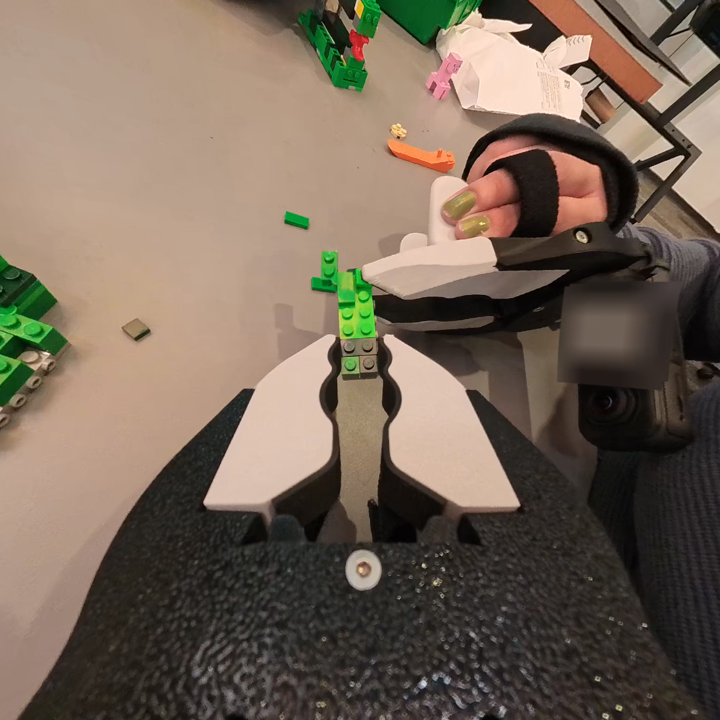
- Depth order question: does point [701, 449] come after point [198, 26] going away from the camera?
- No.
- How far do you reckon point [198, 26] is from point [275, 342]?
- It's about 0.288 meters.
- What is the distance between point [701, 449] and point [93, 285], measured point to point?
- Roughly 0.310 meters.
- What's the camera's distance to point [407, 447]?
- Looks like 0.076 meters.
